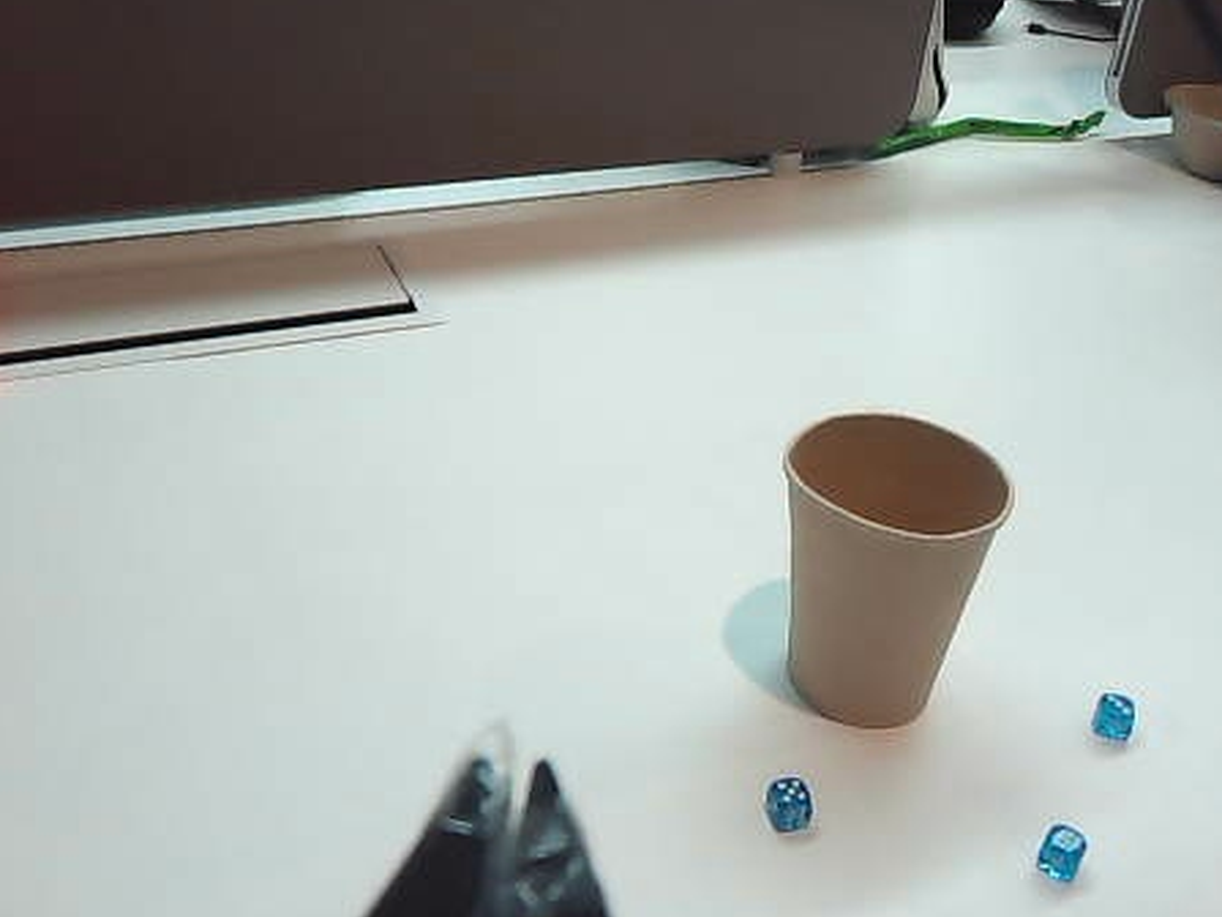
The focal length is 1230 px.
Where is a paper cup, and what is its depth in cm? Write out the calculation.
Position in the image: (896, 500)
Opposite edges: (898, 416), (898, 724)
Span in pixels = 724 - 416 = 308 px
Physical span ≈ 10.8 cm
Depth = focal length · physical span / span in pixels = 1230 · 10.8 / 308 = 43.1 cm
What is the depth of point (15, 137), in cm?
67.7
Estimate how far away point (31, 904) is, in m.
0.356
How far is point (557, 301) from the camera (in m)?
0.711
